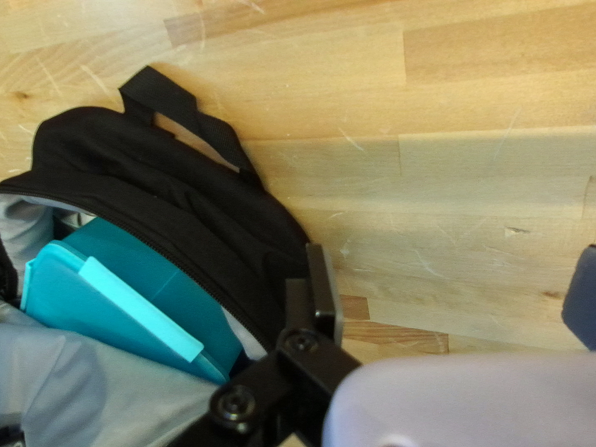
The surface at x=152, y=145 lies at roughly 12.1 inches from the camera.
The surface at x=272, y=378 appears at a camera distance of 4.0 inches.
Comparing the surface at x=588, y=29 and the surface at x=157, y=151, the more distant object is the surface at x=157, y=151.
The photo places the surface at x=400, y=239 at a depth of 12.1 inches.
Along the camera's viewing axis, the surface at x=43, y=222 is 13.7 inches out.
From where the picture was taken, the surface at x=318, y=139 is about 11.1 inches away.
